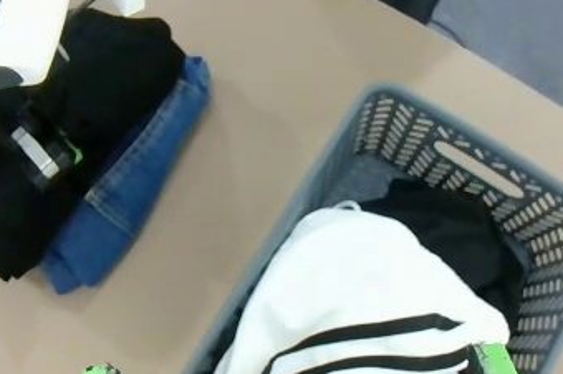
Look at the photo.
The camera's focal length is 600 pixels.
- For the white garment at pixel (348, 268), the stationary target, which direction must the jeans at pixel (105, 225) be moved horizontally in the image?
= right
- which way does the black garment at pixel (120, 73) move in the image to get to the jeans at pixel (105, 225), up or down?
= down
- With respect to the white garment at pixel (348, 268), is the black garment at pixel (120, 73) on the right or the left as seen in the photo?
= left
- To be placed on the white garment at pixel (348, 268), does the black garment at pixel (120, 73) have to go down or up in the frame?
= down
